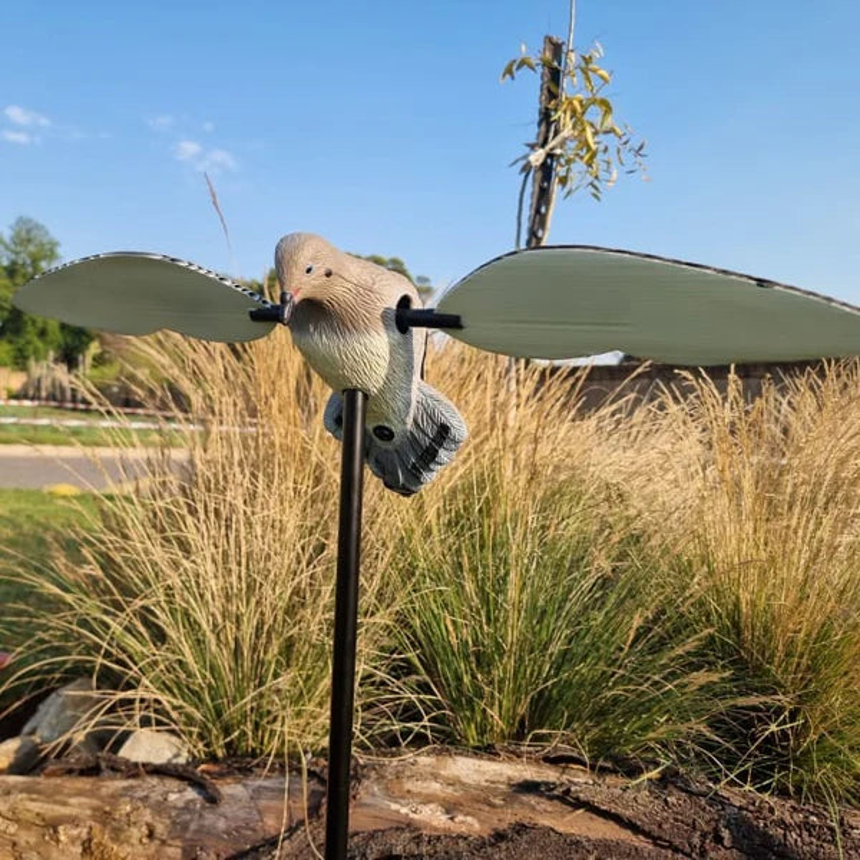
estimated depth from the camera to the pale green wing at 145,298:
789 millimetres
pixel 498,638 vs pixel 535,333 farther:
Pixel 498,638
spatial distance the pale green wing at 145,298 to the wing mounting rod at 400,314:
204 millimetres
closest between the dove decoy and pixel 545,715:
The dove decoy
